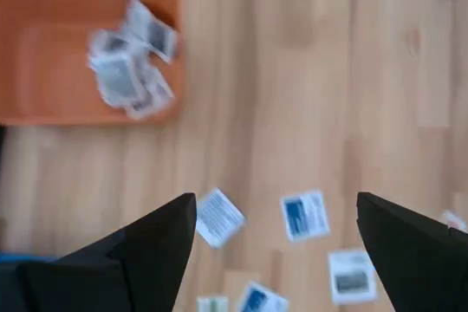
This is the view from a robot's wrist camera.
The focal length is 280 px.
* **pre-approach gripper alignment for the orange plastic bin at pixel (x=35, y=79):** 10 inches left and 1 inch up
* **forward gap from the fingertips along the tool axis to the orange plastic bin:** 9 inches
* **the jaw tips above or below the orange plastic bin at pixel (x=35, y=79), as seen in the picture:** below
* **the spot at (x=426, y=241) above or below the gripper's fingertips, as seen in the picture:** below
